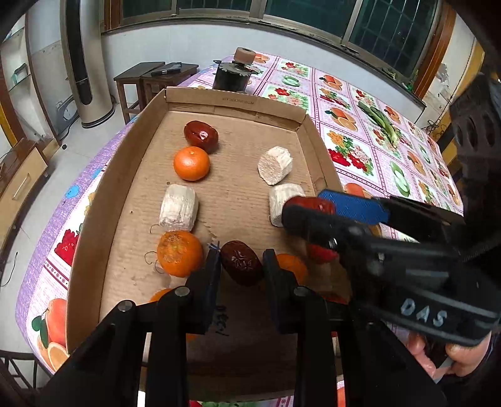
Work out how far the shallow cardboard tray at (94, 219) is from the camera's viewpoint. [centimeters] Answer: 11.3
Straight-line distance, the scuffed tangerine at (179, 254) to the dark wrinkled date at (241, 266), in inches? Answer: 1.6
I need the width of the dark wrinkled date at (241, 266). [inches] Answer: 0.9
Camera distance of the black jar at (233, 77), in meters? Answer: 0.256
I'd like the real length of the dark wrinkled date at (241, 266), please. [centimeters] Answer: 3.3
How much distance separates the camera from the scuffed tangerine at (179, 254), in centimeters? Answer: 11.5
